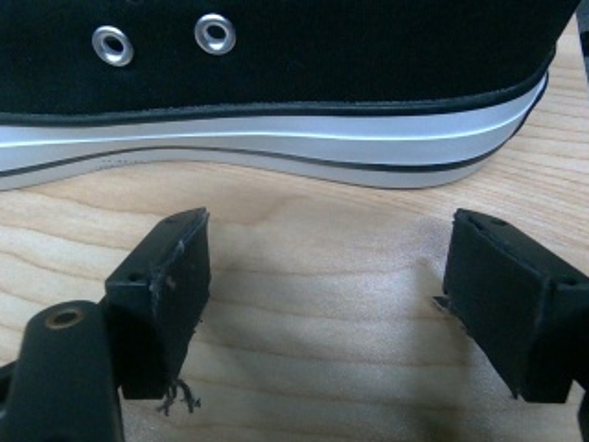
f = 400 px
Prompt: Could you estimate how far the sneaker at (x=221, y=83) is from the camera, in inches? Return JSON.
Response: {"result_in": 3.6}

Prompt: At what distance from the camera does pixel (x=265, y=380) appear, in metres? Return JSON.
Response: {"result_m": 0.095}

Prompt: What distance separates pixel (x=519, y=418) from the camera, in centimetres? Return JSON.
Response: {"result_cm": 9.2}

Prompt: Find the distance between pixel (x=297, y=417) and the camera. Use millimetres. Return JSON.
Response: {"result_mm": 92}

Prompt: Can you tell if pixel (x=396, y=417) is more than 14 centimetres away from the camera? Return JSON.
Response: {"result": false}

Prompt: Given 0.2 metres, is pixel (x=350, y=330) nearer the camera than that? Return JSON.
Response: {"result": true}

